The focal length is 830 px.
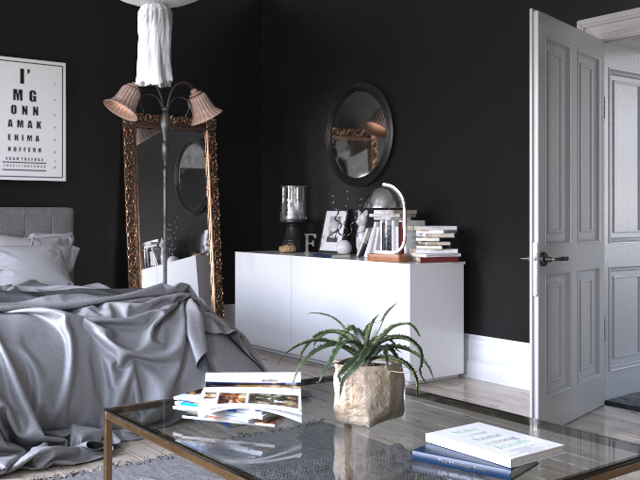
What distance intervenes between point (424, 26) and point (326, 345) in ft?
15.3

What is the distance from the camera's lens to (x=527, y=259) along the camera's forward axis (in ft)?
15.4

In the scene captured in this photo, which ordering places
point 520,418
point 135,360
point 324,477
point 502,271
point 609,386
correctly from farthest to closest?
point 502,271 → point 609,386 → point 135,360 → point 520,418 → point 324,477

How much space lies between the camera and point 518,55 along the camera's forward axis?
5.97m

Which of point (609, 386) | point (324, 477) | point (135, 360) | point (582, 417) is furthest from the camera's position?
point (609, 386)

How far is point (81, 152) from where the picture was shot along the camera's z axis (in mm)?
7500

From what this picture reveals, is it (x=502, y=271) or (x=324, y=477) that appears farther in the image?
(x=502, y=271)

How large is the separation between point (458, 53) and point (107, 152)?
3.33 meters

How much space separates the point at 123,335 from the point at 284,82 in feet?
13.5

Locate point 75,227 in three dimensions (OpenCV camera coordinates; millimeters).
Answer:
(-2199, -115, 7488)

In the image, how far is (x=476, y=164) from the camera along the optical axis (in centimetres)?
631

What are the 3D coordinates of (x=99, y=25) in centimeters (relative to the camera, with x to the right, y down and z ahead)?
(-202, -196, 756)

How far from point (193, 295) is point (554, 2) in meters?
3.20

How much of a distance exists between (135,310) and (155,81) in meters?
1.73

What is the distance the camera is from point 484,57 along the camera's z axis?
20.4 ft

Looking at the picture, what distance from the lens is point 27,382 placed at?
4.46 meters

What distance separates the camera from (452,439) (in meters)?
2.33

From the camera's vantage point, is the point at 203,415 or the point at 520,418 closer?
the point at 203,415

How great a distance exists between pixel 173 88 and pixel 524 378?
383cm

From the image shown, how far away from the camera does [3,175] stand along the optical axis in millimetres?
7043

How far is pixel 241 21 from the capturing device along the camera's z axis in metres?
8.47

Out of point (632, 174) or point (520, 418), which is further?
point (632, 174)

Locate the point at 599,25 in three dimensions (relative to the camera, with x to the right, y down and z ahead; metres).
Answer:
(1.82, -1.40, 5.42)
